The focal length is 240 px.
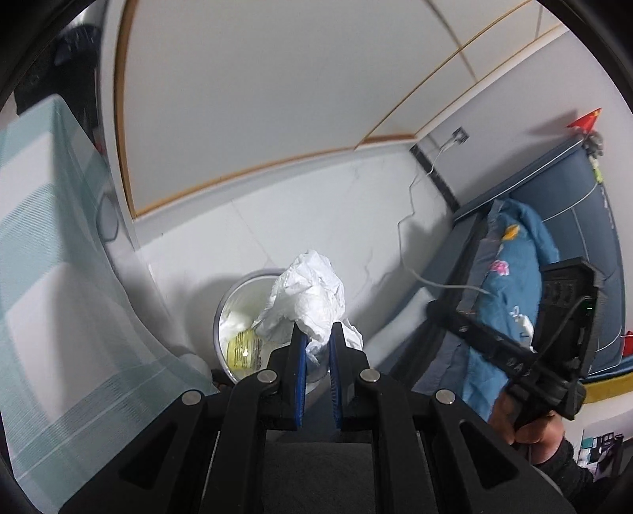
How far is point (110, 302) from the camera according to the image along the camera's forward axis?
0.154m

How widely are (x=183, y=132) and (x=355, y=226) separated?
0.642m

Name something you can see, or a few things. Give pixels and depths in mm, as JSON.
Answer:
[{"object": "crumpled white tissue", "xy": [309, 296], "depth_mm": 107}]

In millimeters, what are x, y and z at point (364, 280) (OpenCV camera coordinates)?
(154, 36, 762)

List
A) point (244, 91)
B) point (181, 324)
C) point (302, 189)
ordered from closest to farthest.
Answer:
point (244, 91) < point (181, 324) < point (302, 189)

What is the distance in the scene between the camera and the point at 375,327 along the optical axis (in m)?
0.723

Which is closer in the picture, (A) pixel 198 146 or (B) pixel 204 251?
(A) pixel 198 146

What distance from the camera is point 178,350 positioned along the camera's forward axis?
1.462ft

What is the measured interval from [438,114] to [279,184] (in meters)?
1.049

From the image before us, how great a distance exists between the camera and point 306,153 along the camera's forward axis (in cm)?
64.9

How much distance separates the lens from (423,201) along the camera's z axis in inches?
45.94

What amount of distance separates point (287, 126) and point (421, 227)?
2.722ft

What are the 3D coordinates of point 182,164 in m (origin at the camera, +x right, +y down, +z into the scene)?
(-0.233, -0.185, 0.352)

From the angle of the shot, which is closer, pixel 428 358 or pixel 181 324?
pixel 428 358

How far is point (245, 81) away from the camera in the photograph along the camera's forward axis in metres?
0.262

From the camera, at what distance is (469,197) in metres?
1.239

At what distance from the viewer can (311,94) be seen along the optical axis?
1.266ft

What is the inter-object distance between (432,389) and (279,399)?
36.3 centimetres
